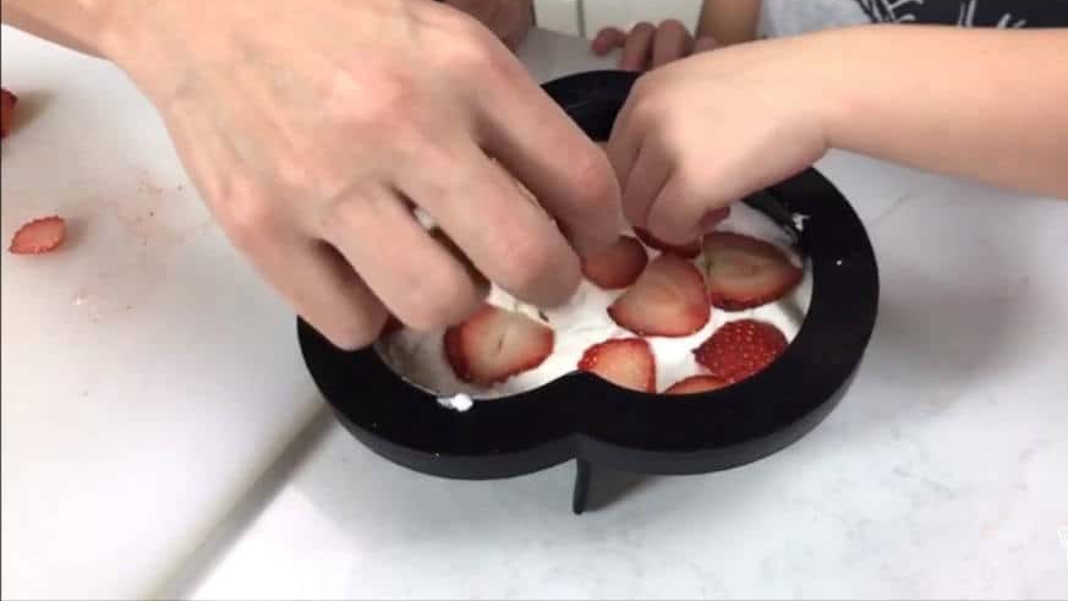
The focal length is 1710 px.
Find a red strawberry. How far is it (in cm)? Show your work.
Pixel: (496, 345)
Opposite edges: (445, 353), (552, 338)
Apparent size = √((552 − 445)² + (353 − 338)²) = 108 px
Physical size ≈ 3.7 cm
Distance from the camera = focal length × physical size / apparent size = 1710 × 3.7 / 108 = 58.6 cm
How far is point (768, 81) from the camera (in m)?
0.592
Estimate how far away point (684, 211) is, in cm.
58.1
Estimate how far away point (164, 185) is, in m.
0.675
